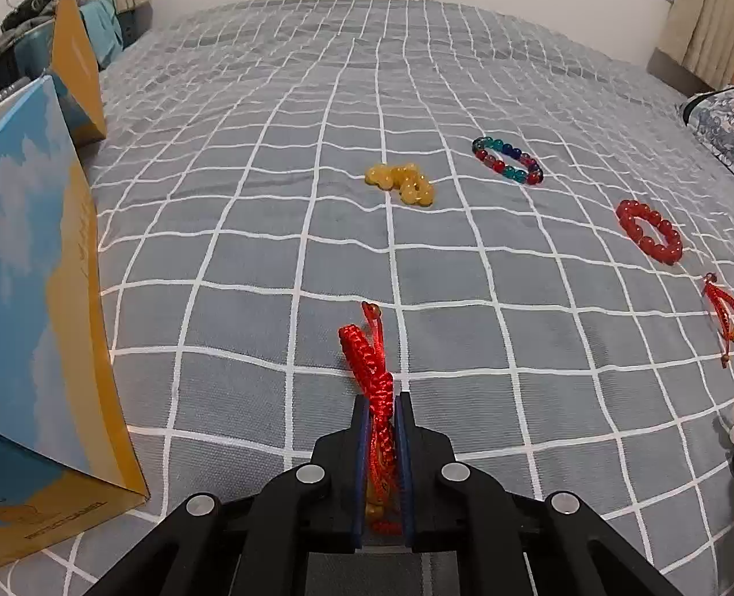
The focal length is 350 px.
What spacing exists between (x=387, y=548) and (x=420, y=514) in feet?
0.176

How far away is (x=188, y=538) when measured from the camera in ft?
0.163

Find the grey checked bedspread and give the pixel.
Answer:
[269,268]

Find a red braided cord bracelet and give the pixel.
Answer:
[369, 357]

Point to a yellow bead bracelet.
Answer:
[402, 183]

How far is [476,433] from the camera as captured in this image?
0.130 metres

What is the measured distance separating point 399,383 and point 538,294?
0.092m

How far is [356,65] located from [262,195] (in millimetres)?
404

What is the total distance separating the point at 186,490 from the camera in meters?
0.105

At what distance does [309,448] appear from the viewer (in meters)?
0.124

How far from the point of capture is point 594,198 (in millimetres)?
244

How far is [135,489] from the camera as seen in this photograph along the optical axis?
0.309 feet

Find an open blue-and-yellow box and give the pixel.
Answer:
(10, 314)

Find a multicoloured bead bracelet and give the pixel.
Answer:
(508, 160)

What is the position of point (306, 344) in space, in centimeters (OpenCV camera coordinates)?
(-2.6, 2.0, 15.0)

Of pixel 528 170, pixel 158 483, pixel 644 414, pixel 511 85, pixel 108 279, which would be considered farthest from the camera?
pixel 511 85

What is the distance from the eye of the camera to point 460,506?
6.6 cm

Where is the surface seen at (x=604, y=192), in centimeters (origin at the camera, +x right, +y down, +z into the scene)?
(21.1, -10.0, 25.5)

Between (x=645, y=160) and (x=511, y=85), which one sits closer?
(x=645, y=160)

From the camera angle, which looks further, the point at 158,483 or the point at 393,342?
the point at 393,342

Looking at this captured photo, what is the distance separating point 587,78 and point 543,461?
0.924m

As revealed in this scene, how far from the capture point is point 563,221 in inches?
8.37
